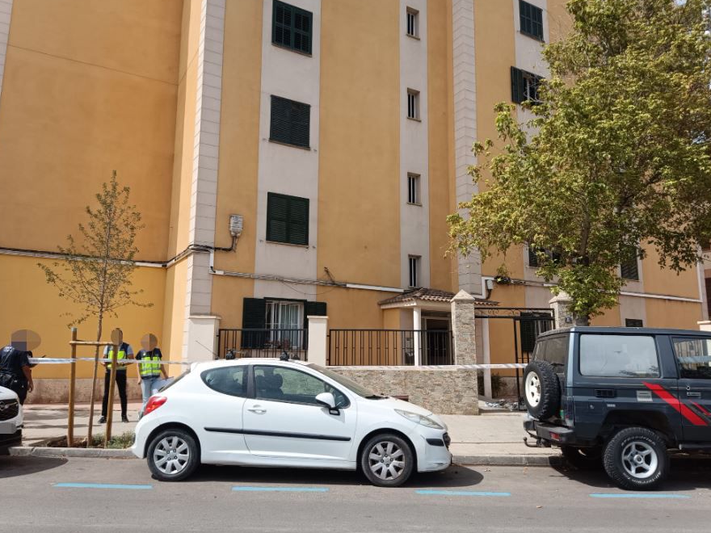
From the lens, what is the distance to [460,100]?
767 inches

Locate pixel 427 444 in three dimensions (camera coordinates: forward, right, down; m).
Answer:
(6.99, 0.89, 2.19)

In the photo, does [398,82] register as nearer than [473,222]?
No

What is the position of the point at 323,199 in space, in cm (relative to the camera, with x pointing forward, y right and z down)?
(1712, -96, -204)

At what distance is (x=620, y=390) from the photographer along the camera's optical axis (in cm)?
716

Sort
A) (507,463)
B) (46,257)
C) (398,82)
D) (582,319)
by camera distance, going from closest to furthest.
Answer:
(507,463), (582,319), (46,257), (398,82)

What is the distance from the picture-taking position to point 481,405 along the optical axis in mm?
14086

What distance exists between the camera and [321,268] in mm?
16730

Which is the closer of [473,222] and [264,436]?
[264,436]

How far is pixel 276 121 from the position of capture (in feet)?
55.2

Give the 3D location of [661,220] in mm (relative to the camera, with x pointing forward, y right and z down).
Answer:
(12644, 6802, -1016)

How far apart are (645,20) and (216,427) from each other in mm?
13077

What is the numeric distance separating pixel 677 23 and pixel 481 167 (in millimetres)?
5521

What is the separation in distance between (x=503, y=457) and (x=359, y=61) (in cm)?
1400

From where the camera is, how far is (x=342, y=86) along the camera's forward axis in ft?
59.5

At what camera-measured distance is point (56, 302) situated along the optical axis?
1577 centimetres

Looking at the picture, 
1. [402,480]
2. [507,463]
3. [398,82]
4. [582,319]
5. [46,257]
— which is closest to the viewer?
[402,480]

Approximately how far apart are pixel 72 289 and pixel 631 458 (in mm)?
14311

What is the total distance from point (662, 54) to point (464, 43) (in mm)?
8622

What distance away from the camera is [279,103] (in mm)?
16926

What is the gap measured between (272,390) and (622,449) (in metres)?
4.43

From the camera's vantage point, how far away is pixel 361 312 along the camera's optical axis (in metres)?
17.1

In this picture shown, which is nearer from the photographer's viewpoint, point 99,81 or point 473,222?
point 473,222
